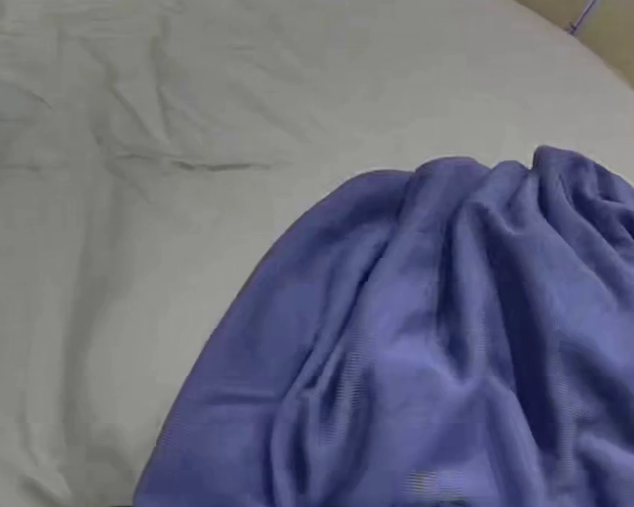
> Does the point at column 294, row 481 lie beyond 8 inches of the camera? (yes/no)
No.
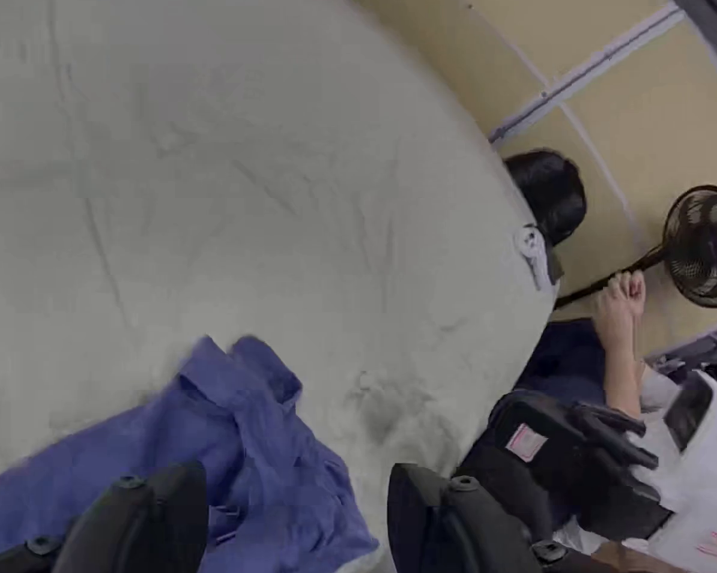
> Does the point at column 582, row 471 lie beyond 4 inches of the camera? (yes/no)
Yes.
